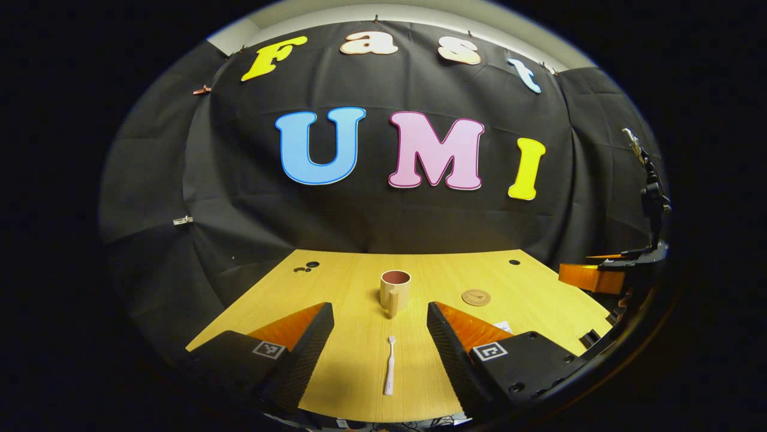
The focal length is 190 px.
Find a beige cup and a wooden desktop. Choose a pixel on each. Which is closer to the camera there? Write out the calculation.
Beige cup: pixel (395, 291), depth ≈ 39.3 cm
Wooden desktop: pixel (353, 281), depth ≈ 57.0 cm
Comparison: 39.3 < 57.0
Answer: beige cup
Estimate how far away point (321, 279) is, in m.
0.563
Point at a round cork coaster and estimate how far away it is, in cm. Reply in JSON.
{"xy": [475, 297], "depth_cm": 46.8}
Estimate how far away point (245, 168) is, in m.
0.595
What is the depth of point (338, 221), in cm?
71.5
